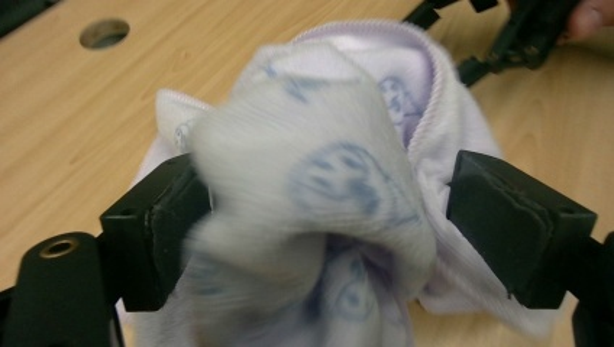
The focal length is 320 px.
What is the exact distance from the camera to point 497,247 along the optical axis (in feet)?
0.259

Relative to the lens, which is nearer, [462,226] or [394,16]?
[462,226]

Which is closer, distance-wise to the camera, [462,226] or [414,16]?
[462,226]

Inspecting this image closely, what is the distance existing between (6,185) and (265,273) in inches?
10.47

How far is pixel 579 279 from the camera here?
6.4cm

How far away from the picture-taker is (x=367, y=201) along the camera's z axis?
0.281 ft

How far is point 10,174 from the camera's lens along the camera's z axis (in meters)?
0.242

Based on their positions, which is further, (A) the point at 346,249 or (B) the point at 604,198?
(B) the point at 604,198

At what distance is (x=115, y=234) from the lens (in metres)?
0.067

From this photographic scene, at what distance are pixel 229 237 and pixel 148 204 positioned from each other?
2.1 centimetres

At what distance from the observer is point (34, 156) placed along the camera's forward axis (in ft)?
0.820

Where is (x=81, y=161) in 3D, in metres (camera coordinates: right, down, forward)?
(-0.178, -0.010, 0.247)

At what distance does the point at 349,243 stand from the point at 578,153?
0.243 meters

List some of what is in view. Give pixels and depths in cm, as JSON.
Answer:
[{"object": "white garment", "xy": [326, 195], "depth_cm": 8.2}]

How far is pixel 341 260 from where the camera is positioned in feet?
0.321

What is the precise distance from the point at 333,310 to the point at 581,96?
11.95 inches

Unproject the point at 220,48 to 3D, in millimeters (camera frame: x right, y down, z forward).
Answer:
(-85, -124, 309)

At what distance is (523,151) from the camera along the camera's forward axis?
241 mm
